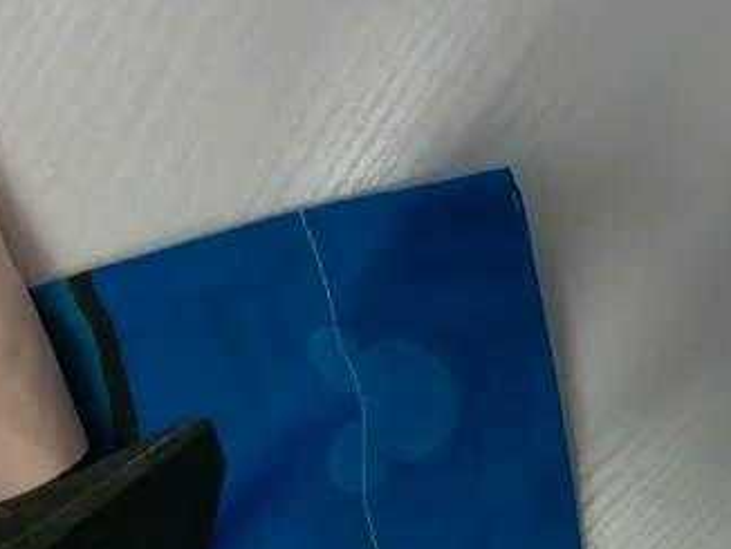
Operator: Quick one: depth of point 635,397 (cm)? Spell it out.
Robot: seventeen centimetres
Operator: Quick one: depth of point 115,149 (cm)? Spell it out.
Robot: nineteen centimetres
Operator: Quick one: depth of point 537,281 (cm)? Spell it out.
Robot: seventeen centimetres
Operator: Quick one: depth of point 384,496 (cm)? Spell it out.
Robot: nineteen centimetres
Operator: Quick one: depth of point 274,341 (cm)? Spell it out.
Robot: nineteen centimetres
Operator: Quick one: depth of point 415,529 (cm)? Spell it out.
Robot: nineteen centimetres
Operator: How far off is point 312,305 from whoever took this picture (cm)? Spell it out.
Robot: eighteen centimetres
